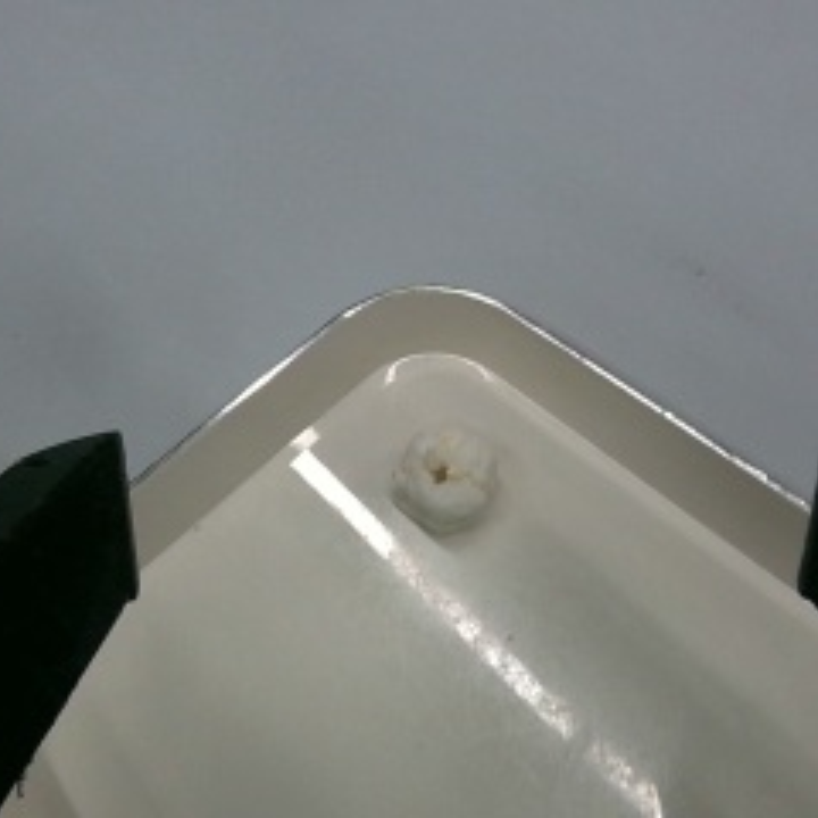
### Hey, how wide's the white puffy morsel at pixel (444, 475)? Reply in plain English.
0.8 inches, roughly.

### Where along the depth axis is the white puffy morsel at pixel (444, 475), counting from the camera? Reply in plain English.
The camera is 6.3 inches from the white puffy morsel at pixel (444, 475).

